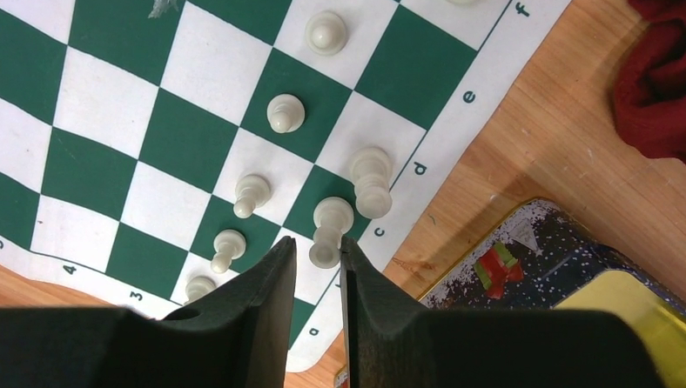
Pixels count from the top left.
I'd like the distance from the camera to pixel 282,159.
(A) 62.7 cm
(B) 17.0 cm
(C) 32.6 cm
(B)
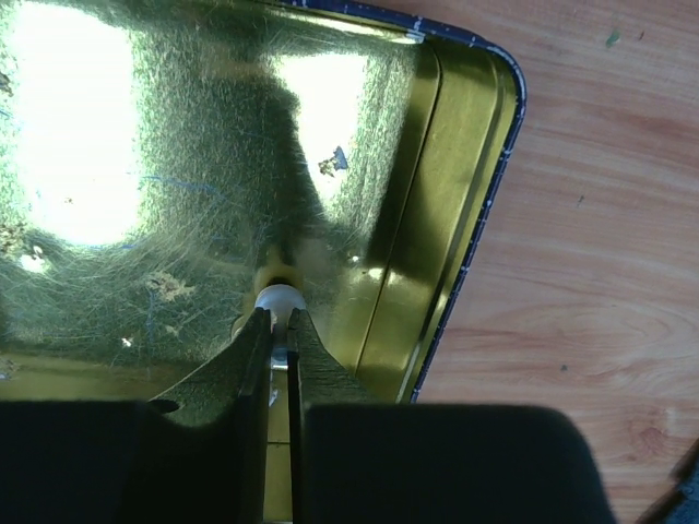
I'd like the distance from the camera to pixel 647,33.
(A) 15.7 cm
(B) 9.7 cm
(A)
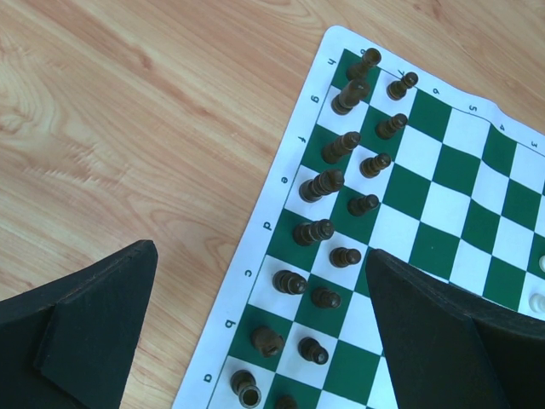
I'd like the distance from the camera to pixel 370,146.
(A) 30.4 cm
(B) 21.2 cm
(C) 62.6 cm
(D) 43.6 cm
(A)
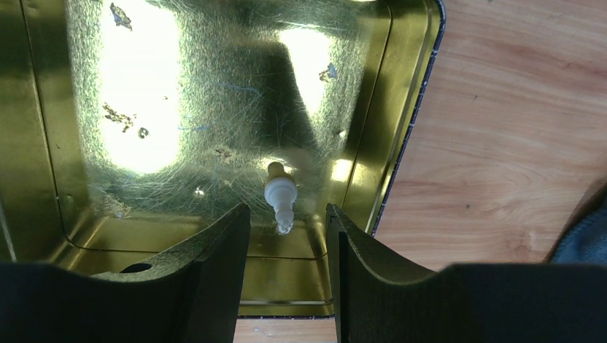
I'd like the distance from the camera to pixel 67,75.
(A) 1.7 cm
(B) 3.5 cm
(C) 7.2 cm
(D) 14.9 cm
(D)
